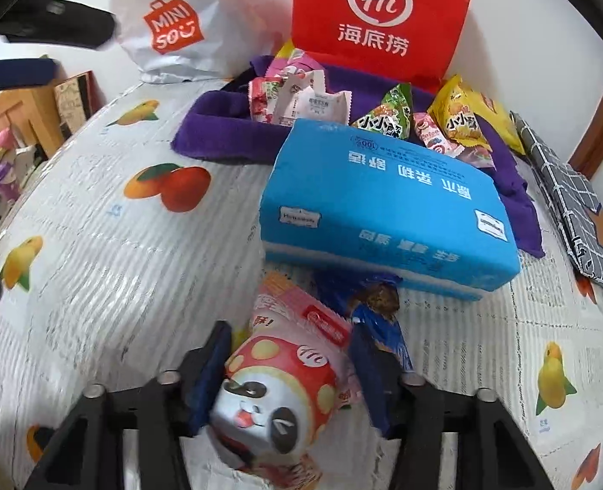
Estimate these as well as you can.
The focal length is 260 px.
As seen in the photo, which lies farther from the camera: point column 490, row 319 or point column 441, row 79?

Point column 441, row 79

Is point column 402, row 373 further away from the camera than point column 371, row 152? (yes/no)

No

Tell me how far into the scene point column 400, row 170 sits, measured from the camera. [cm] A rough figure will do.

13 cm

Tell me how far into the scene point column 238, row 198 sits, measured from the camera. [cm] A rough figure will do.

19 cm

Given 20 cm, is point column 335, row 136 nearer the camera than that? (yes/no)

Yes

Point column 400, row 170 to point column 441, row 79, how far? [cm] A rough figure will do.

29 cm

